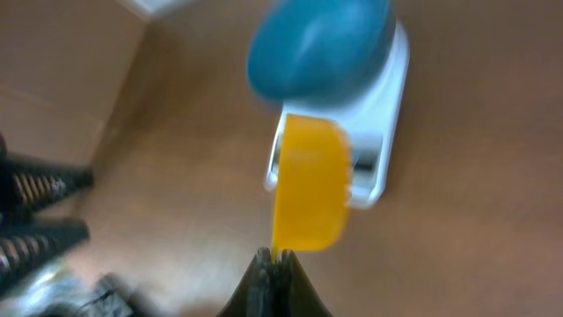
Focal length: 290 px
[request] If the photo were flipped vertically, which side would the white scale at (366, 118) be on, right or left?
[reply] Right.
[request] For a person standing where the camera is and facing the same way, which hand, right or left, is farther from the white scale at (366, 118)?
[reply] Left.
